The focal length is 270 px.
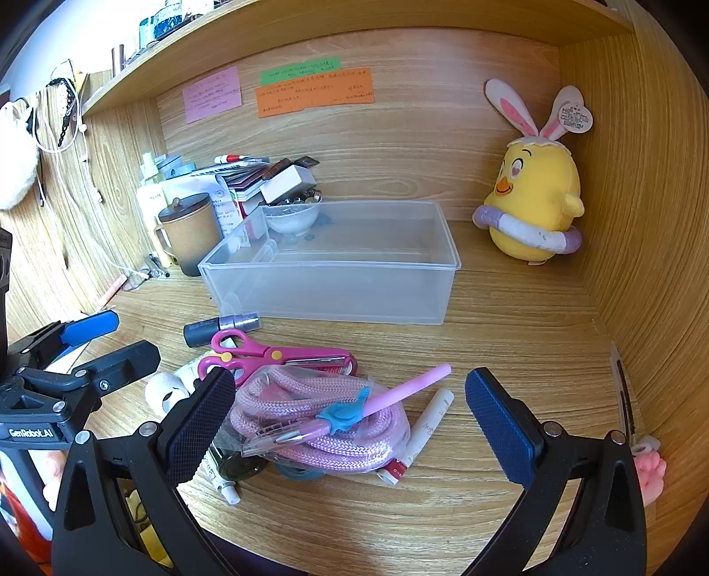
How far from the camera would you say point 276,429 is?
14.4cm

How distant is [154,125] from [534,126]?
0.727 meters

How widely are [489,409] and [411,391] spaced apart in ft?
0.293

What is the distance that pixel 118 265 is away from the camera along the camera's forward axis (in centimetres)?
39.9

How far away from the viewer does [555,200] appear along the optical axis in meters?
0.243

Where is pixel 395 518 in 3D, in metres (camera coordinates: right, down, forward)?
(0.030, 0.146, 0.131)

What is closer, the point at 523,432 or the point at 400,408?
the point at 523,432

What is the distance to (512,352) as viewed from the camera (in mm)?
226

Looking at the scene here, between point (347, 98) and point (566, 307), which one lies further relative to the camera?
point (347, 98)

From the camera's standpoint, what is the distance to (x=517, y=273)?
1.052 feet

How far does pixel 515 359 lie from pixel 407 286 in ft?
0.418

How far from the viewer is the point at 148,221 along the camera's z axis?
0.380 meters

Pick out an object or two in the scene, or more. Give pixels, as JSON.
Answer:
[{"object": "bagged pink cord", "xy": [362, 449]}]

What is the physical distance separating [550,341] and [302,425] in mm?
251

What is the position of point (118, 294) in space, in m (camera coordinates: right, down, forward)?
(-0.447, 0.002, 0.389)

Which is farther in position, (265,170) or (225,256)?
(265,170)

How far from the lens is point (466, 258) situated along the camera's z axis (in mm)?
359

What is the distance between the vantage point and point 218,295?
28.7cm
